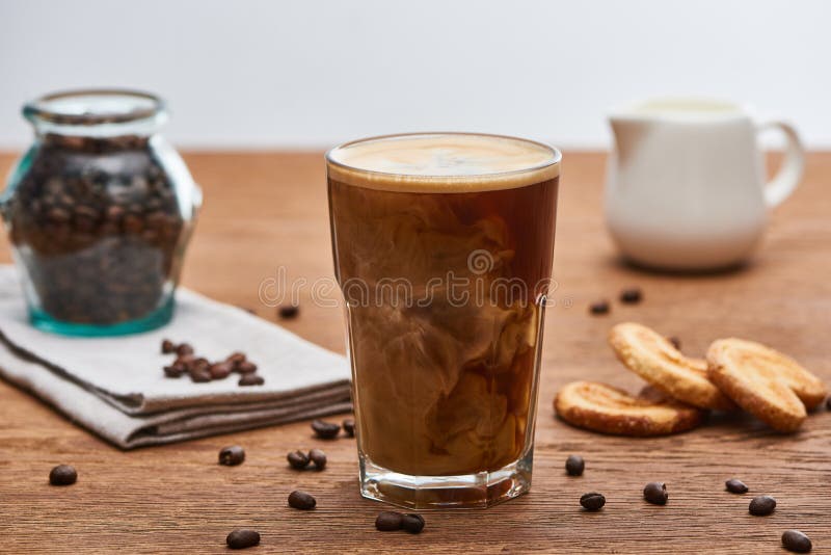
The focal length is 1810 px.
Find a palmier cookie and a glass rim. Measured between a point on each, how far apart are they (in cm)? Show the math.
Palmier cookie: at (621, 411), depth ≈ 71.8 cm
Glass rim: at (447, 177), depth ≈ 62.0 cm
Difference in the image plane ≈ 11.2 cm
Depth difference = 71.8 - 62.0 = 9.8 cm
Distance = √(difference in the image plane² + depth difference²) = √(11.2² + 9.8²) = 14.9 cm
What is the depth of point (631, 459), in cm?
69.3
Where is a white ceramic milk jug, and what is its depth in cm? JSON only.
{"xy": [693, 184], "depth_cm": 93.3}
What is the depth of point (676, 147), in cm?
93.1
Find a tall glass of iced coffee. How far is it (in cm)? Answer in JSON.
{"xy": [445, 308], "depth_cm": 63.4}
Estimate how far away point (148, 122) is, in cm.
84.3
